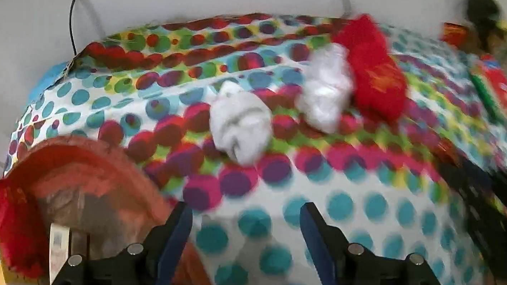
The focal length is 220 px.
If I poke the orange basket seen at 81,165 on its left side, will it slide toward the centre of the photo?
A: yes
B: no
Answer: A
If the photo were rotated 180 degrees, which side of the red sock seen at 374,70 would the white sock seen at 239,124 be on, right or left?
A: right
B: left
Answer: A
